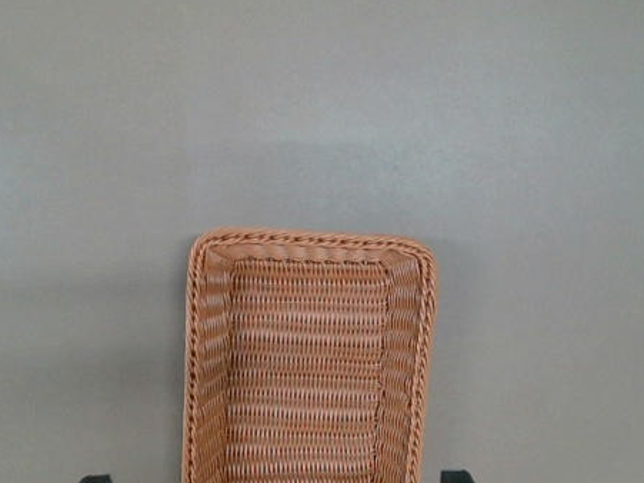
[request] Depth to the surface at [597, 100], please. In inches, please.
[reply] 23.8
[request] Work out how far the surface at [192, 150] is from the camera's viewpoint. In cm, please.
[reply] 58.9
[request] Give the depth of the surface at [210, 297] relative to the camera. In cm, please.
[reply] 55.8
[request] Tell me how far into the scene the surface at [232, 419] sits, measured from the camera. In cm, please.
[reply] 59.9
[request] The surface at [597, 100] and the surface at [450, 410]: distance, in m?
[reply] 0.373
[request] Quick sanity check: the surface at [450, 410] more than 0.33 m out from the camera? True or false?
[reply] True.
